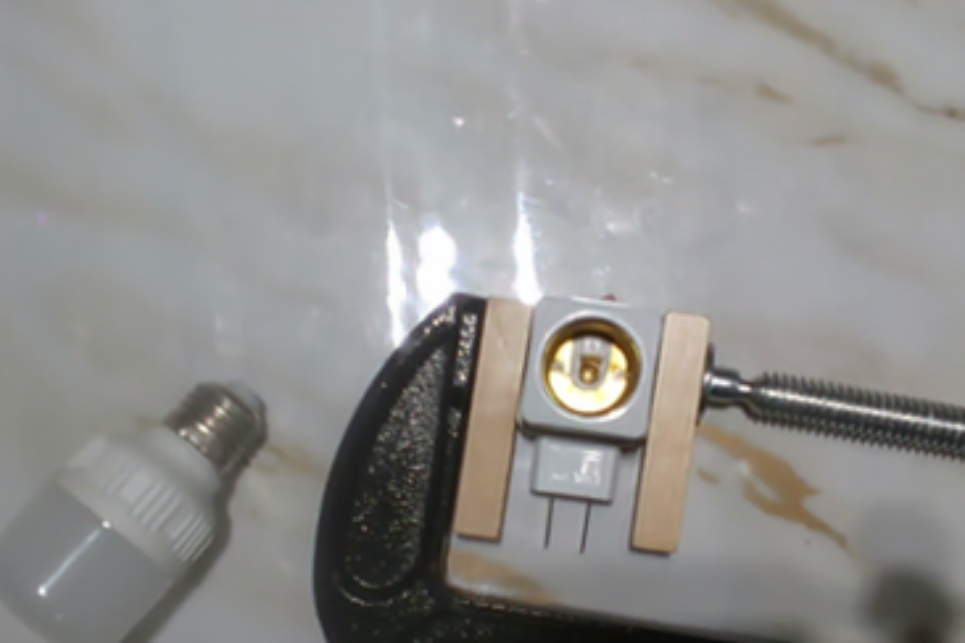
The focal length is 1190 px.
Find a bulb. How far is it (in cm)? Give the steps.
Position in the image: (117, 528)
Edges: (23, 621), (253, 392)
Size in pixels = √((253 - 23)² + (621 - 392)²) = 325 px
Physical size ≈ 9.7 cm
Distance = focal length × physical size / size in pixels = 1190 × 9.7 / 325 = 35.5 cm
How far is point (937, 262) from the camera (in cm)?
39.7
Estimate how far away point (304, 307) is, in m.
0.394
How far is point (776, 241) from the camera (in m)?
0.396
